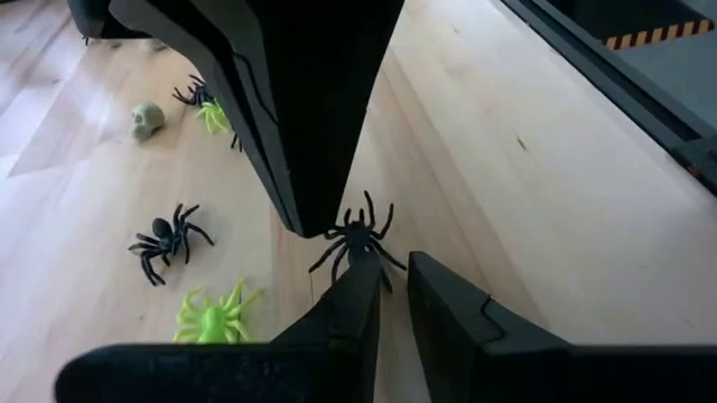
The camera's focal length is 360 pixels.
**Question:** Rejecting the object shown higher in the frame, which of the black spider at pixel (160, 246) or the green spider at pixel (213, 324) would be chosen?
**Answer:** The green spider.

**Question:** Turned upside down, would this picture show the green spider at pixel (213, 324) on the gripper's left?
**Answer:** No.

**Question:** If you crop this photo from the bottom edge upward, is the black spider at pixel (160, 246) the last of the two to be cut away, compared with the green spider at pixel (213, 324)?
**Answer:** Yes.

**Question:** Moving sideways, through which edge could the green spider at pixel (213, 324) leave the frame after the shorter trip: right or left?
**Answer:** Left.

